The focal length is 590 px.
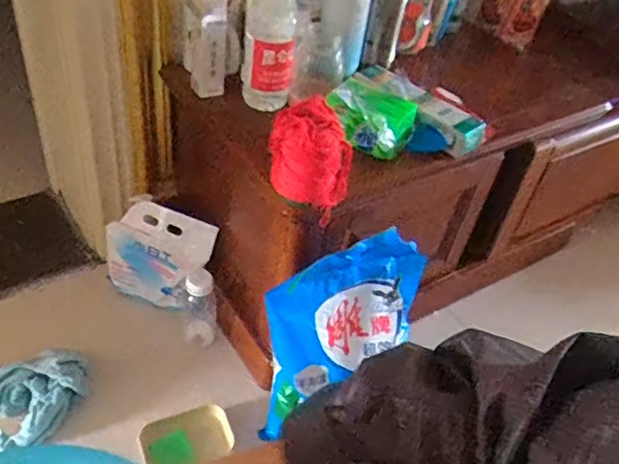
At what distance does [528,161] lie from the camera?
996 mm

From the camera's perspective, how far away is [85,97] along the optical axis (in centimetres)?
90.5

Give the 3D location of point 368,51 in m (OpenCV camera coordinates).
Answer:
(0.095, -0.292, 0.969)

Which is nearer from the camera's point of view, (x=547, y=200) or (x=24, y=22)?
(x=24, y=22)

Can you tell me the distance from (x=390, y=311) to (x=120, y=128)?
0.516m

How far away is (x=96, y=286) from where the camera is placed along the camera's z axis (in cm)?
102.6

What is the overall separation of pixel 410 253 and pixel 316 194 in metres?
0.198

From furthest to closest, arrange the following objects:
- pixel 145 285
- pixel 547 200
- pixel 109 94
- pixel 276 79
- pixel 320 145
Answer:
pixel 547 200, pixel 145 285, pixel 109 94, pixel 276 79, pixel 320 145

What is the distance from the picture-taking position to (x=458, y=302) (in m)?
1.169

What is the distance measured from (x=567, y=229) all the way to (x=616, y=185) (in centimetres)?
12.8

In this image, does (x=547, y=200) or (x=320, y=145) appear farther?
(x=547, y=200)

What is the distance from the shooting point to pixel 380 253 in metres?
0.793

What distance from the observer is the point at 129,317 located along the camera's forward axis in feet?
3.394

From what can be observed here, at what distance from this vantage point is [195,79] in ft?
2.837

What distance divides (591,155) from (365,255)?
0.559 meters

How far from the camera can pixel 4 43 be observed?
48.92 inches

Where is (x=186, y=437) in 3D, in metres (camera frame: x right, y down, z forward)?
(-0.177, 0.296, 0.851)

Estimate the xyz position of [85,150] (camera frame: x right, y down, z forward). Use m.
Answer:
(-0.368, -0.134, 0.962)

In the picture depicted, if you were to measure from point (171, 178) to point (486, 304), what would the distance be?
0.683m

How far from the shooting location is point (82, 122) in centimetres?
93.3

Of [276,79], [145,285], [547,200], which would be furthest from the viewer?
[547,200]

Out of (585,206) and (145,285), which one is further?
(585,206)

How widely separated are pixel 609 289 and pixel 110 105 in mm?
1138
